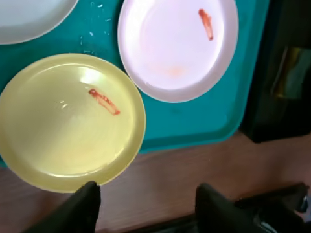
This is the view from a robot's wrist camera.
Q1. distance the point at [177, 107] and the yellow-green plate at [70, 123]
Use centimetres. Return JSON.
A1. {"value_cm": 16.9}

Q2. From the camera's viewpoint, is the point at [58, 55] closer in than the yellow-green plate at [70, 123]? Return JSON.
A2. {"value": true}

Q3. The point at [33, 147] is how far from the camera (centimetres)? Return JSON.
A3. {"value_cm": 27.0}

